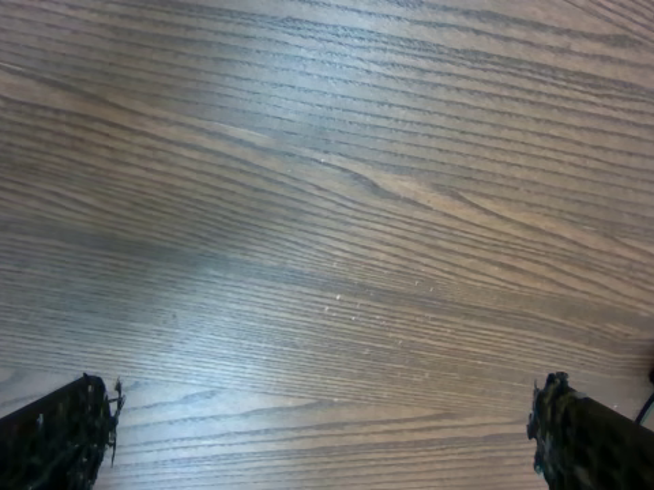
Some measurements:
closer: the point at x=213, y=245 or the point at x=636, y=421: The point at x=213, y=245.
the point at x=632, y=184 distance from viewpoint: 30.8 centimeters.
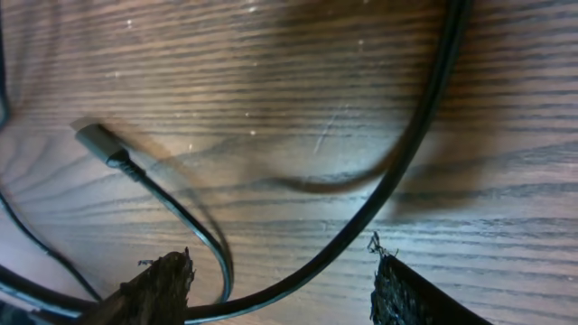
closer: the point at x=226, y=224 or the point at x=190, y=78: The point at x=190, y=78.
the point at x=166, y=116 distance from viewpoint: 12.3 centimeters.
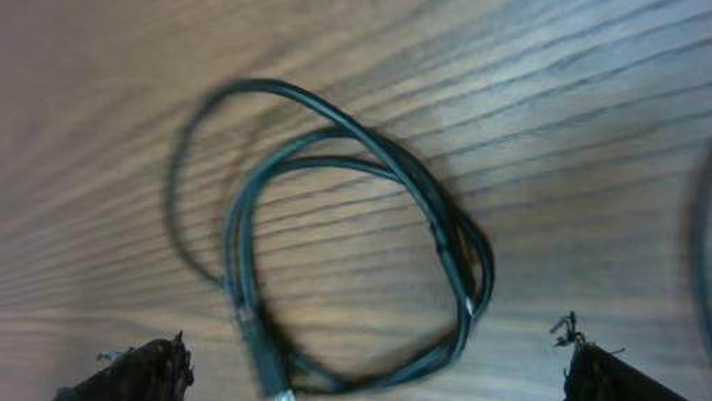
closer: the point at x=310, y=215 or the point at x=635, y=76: The point at x=635, y=76.
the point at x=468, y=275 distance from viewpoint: 17.3 centimeters.
